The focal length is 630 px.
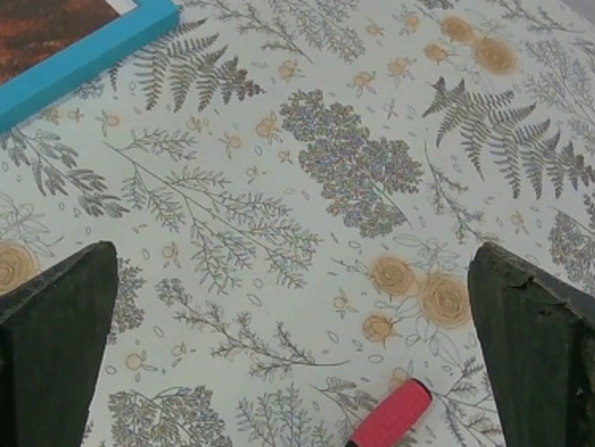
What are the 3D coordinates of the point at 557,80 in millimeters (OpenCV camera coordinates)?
(231, -127, 545)

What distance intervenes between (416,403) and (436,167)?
0.18m

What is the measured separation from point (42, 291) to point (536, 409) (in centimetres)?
9.0

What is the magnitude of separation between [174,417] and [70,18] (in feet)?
0.97

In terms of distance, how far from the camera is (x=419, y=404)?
380mm

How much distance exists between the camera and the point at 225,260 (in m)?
0.41

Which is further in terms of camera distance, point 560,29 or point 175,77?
point 560,29

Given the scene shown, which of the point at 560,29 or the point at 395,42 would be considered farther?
the point at 560,29

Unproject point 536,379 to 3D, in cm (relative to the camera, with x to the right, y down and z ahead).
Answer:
(4.2, 2.7, 11.1)

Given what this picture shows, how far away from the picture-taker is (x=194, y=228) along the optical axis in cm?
41.8

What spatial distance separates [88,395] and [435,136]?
1.323 ft

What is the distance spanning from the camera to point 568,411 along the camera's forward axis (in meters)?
0.10

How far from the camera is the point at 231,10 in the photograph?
50.2 centimetres

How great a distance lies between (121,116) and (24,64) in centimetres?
7.6

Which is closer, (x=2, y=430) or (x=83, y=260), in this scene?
(x=2, y=430)

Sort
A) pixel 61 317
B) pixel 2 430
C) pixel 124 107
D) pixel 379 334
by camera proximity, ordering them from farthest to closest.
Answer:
pixel 124 107
pixel 379 334
pixel 61 317
pixel 2 430

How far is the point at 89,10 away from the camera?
0.46 m

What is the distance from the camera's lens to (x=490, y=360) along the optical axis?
5.43 inches

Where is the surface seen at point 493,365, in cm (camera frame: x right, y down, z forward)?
(4.2, 3.0, 13.5)

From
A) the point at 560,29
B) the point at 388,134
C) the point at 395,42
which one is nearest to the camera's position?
the point at 388,134

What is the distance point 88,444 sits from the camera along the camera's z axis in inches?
13.89

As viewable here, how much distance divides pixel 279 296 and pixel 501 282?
0.29m

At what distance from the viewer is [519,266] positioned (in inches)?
4.85
